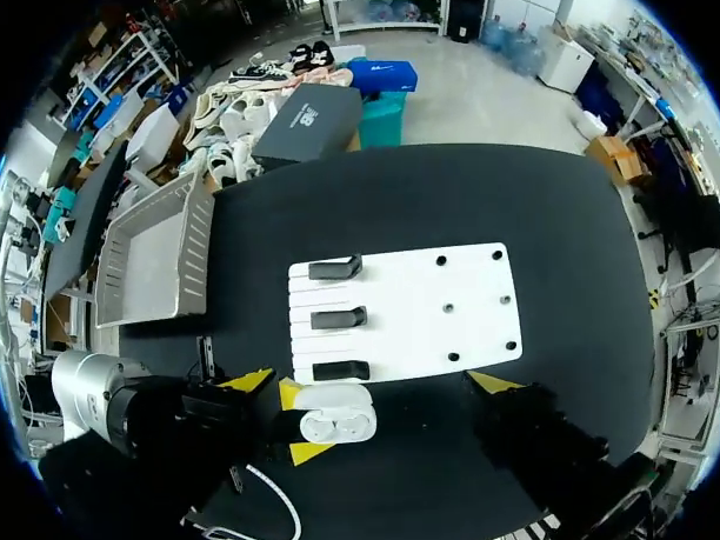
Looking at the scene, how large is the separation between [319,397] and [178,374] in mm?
359

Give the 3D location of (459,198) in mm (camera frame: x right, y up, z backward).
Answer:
(145, 107, -334)

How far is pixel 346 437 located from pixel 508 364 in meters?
0.247

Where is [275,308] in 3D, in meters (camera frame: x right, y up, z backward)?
(-0.116, -0.052, -0.325)

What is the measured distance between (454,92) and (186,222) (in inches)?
75.14

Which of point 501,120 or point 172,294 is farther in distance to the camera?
point 501,120

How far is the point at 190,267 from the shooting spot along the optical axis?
0.311m

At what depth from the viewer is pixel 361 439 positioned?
12.5cm

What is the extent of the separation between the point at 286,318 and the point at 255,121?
2.335ft

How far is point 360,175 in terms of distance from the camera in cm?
36.4

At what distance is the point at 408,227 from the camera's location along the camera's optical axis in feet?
1.087

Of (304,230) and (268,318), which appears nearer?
(268,318)

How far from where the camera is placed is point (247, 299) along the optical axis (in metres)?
0.335

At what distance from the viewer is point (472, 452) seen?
0.239 meters

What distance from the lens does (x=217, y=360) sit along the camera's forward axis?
31.6cm

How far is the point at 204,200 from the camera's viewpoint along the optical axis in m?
0.360

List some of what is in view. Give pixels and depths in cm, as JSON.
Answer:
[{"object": "case", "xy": [337, 414], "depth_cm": 13.3}]

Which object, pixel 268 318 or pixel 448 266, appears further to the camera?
pixel 268 318
